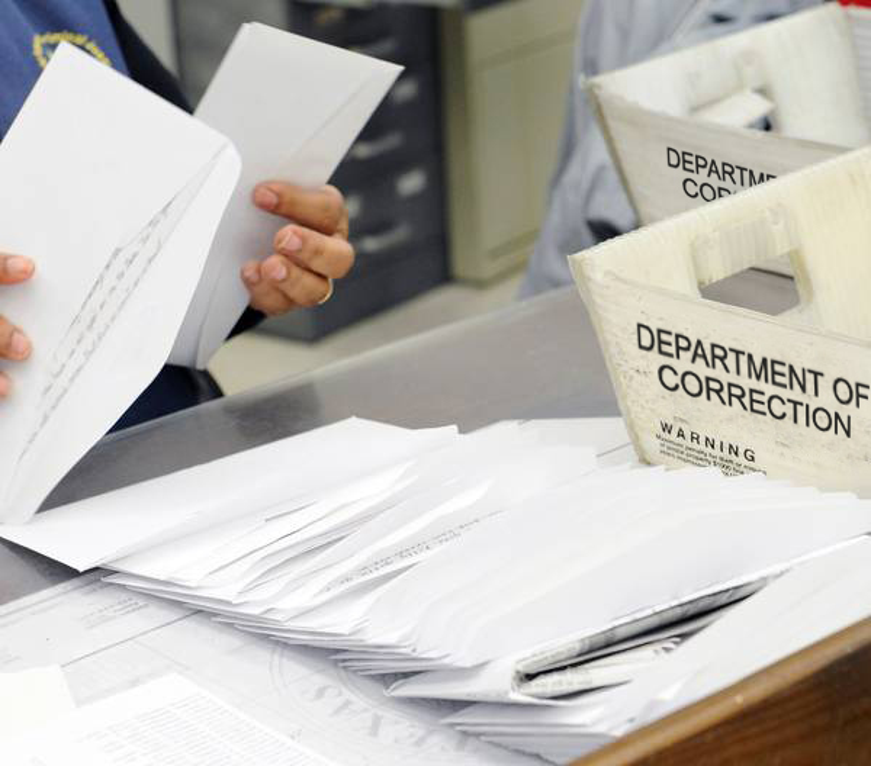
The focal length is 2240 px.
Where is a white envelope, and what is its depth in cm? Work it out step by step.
Location: (272, 142)
Endpoints: (187, 363), (318, 44)
Span in pixels = sqrt((318 - 187)**2 + (363 - 44)**2) = 345 px
Real span ~ 25.1 cm
Distance from the camera = focal length * real span / span in pixels = 2240 * 25.1 / 345 = 163.0 cm
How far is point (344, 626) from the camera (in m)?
1.249
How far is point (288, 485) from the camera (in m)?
1.418
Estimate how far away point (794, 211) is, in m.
1.426
